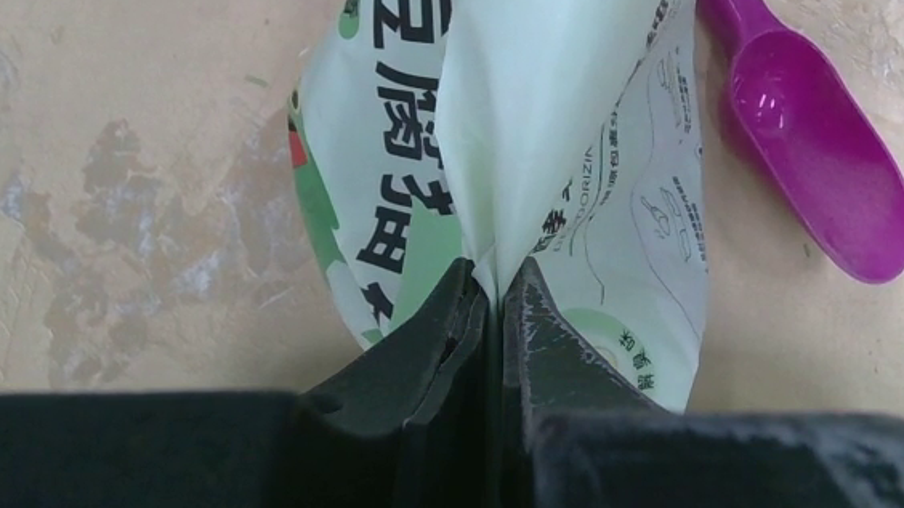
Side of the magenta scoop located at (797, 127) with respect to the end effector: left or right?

Right, no doubt.

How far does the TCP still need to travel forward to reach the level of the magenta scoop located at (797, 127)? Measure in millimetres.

Roughly 155 millimetres ahead of the tips.

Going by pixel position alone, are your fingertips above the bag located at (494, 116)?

No.

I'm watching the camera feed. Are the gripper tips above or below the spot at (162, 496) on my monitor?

The gripper tips appear above the spot at (162, 496) in the photo.

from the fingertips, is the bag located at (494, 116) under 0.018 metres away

No

